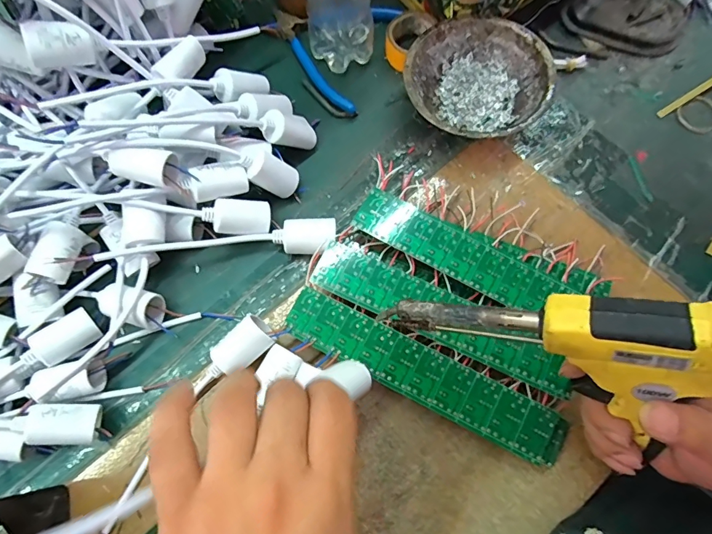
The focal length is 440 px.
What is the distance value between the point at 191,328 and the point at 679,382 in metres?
0.33

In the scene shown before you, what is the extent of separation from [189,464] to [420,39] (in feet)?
1.27

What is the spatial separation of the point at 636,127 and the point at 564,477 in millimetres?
319

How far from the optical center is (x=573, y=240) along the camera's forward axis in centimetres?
37.5

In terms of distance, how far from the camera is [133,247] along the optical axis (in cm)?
34.2

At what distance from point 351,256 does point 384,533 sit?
0.20 m

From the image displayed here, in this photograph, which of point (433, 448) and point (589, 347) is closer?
point (589, 347)

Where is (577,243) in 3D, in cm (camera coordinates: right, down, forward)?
(18.6, -1.9, 37.1)

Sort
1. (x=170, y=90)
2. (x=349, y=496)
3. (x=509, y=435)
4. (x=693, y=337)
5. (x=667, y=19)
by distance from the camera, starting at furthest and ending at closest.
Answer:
(x=667, y=19) > (x=170, y=90) > (x=509, y=435) > (x=693, y=337) > (x=349, y=496)

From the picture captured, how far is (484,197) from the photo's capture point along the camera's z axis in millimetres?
389

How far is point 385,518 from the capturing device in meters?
0.31

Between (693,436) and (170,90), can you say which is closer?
(693,436)

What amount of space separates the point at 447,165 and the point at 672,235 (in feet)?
0.66

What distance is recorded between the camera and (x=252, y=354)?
0.32 m

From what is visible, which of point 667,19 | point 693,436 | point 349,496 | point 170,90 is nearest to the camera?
point 349,496

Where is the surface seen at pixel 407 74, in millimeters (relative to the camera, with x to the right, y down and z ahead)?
(44, -168, 389)

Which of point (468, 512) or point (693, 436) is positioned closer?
point (693, 436)

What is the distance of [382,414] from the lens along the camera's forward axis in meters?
0.33

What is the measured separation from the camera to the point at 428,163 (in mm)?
409

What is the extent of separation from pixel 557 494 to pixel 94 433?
34.0 centimetres

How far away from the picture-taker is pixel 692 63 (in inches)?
17.23

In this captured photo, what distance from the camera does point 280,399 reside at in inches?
7.94

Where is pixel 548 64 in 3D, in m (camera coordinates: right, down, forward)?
(0.167, -0.176, 0.389)
